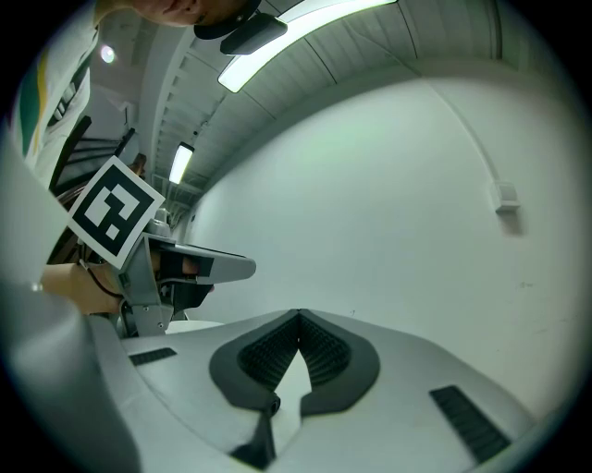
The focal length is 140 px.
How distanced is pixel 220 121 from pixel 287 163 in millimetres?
1277

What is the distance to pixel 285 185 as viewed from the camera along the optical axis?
0.818 metres

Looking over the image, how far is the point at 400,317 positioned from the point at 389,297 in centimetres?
7.0

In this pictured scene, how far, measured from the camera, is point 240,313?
31.83 inches

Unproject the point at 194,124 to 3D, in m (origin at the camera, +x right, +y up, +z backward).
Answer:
(-1.305, 1.446, -1.245)

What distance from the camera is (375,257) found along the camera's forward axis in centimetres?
42.9

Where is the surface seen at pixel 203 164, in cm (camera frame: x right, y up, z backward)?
(-162.3, 126.6, -201.0)

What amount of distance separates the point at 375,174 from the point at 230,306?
1166mm

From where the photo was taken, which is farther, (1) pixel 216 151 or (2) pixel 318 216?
(1) pixel 216 151

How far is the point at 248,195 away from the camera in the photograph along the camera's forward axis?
1093 millimetres

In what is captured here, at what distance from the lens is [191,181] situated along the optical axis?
2.379 metres

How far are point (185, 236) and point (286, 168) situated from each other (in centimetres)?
314.5

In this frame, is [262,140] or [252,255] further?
[262,140]

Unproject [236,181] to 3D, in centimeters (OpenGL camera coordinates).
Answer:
(-65.0, 59.9, -136.8)

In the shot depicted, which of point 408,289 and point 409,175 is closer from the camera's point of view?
point 408,289

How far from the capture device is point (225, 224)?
1256 millimetres

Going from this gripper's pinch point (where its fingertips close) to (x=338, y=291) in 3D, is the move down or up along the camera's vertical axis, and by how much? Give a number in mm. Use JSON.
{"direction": "down", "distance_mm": 144}

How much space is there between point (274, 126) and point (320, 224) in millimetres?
1284

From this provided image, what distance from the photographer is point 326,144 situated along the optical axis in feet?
2.265

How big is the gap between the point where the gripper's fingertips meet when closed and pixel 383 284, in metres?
0.412

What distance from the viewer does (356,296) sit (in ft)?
1.427

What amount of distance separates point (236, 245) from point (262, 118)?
1424 mm

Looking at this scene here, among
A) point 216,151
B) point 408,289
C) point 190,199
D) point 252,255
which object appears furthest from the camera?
point 190,199

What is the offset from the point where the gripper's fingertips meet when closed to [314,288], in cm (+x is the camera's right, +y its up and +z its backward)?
(7.8, -15.4, -43.6)

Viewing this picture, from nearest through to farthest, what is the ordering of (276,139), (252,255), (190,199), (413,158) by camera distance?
(413,158)
(252,255)
(276,139)
(190,199)

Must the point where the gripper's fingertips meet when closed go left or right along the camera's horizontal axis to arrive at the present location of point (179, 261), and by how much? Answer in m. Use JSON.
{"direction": "left", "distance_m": 0.098}

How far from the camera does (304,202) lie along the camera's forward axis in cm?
68.6
